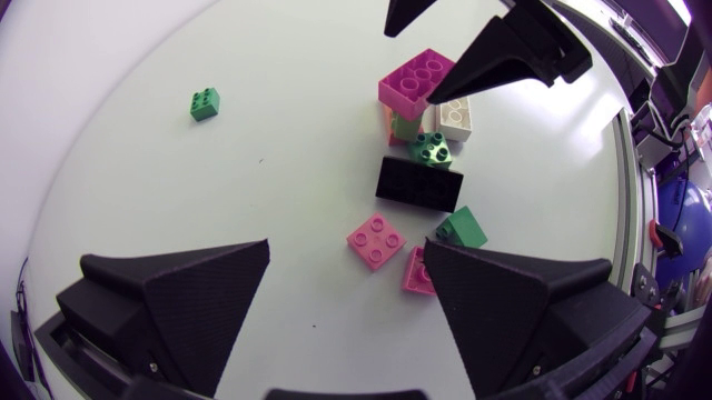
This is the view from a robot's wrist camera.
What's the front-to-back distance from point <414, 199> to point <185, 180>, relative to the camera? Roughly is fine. roughly 5 cm
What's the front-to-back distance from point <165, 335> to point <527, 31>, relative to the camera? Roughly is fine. roughly 4 cm
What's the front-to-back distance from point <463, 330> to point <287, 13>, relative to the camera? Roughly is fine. roughly 29 cm
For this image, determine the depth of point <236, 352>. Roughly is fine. roughly 16 cm
